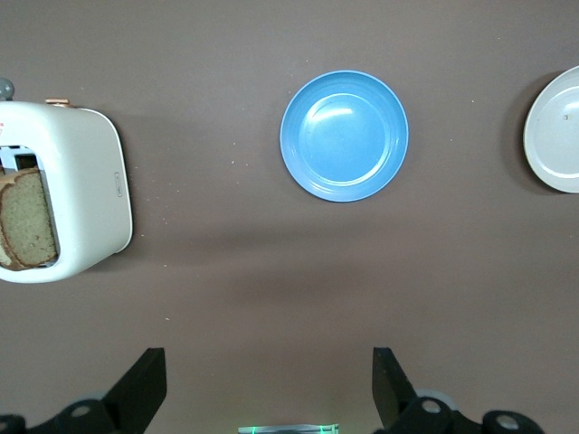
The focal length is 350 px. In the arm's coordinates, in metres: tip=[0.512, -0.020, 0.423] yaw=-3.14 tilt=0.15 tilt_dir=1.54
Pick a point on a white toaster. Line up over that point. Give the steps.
White toaster: pixel (73, 142)
Going straight down, the gripper lands at: (287, 196)
Gap right in the image ≈ -0.264 m
Gap up in the image ≈ 0.095 m
Image right, in the arm's axes = (cos(yaw), sin(yaw)) = (cos(-3.14), sin(-3.14)) = (-1.000, -0.002)
Image up, in the arm's axes = (-sin(yaw), cos(yaw)) = (0.002, -1.000)
Move = gap right × image right + gap up × image up = -0.264 × (-1.000, -0.002) + 0.095 × (0.002, -1.000) = (0.264, -0.094) m
Goal = tip + move = (0.512, -0.020) + (0.264, -0.094) = (0.776, -0.114) m
Length of the move = √(0.264² + (-0.094)²) = 0.280 m
Lined up to begin with (within 0.02 m)? 0.280 ≥ 0.02, so no
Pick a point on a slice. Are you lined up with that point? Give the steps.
Slice: pixel (27, 237)
Going straight down, the gripper lands at: (287, 196)
Gap right in the image ≈ -0.287 m
Gap up in the image ≈ -0.007 m
Image right, in the arm's axes = (cos(yaw), sin(yaw)) = (cos(-3.14), sin(-3.14)) = (-1.000, -0.002)
Image up, in the arm's axes = (-sin(yaw), cos(yaw)) = (0.002, -1.000)
Move = gap right × image right + gap up × image up = -0.287 × (-1.000, -0.002) + (-0.007) × (0.002, -1.000) = (0.287, 0.008) m
Goal = tip + move = (0.512, -0.020) + (0.287, 0.008) = (0.799, -0.012) m
Length of the move = √(0.287² + 0.008²) = 0.287 m
Lined up (within 0.02 m)? 0.287 ≥ 0.02, so no
